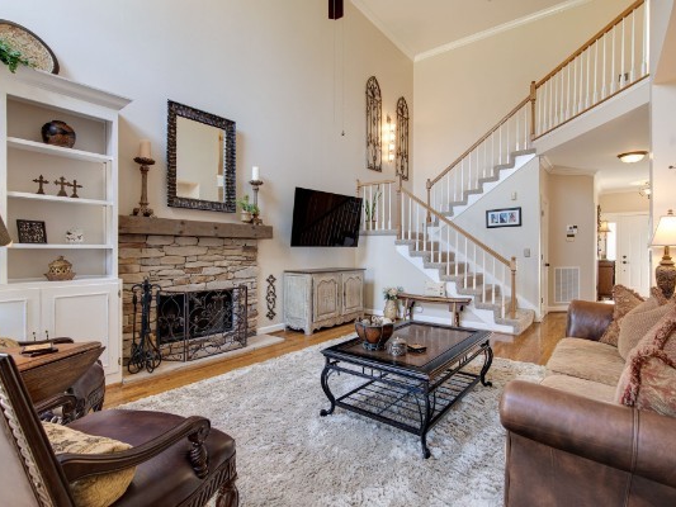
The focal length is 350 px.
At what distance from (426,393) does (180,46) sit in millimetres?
4264

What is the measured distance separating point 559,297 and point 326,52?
20.0 feet

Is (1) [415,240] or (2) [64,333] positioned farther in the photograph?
(1) [415,240]

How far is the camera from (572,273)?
6.63 meters

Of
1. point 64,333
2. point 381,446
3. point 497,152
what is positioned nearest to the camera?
point 381,446

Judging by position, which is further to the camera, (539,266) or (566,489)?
(539,266)

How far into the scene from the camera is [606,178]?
7.04 metres

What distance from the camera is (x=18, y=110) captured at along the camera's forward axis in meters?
2.91

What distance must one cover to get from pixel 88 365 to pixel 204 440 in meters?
0.78

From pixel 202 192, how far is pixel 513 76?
6.46 meters

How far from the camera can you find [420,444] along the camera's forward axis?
2.15 meters

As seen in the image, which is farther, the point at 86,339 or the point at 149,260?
the point at 149,260

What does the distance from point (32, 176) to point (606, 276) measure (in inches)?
393

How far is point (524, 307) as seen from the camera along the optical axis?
5.84m

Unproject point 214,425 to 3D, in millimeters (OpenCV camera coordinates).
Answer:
(-814, 1142, 2381)

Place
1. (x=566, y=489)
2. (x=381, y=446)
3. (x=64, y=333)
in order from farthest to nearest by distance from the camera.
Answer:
(x=64, y=333)
(x=381, y=446)
(x=566, y=489)

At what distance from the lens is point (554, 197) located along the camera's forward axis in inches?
263

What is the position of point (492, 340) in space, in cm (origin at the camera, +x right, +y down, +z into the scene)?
(199, 111, 450)

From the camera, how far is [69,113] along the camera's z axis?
3121mm

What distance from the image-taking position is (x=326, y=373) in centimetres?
250

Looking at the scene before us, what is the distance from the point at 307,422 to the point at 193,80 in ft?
12.4

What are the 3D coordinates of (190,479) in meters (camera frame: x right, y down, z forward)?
(-0.49, 0.76, 1.21)

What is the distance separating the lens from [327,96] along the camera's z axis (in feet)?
19.4
